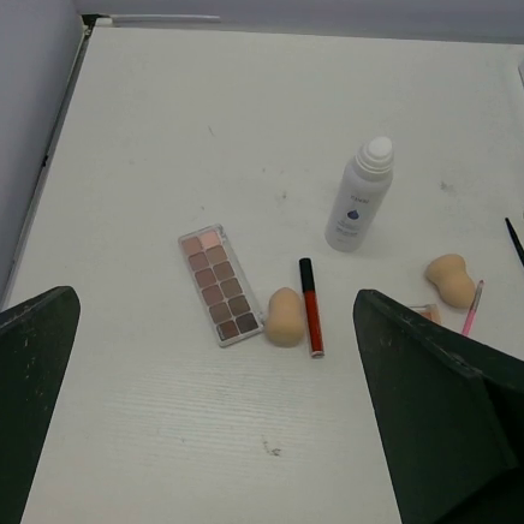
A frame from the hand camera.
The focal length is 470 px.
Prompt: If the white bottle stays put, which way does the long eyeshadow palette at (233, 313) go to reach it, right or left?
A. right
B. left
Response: A

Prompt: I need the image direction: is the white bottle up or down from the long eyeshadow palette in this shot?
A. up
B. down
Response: A

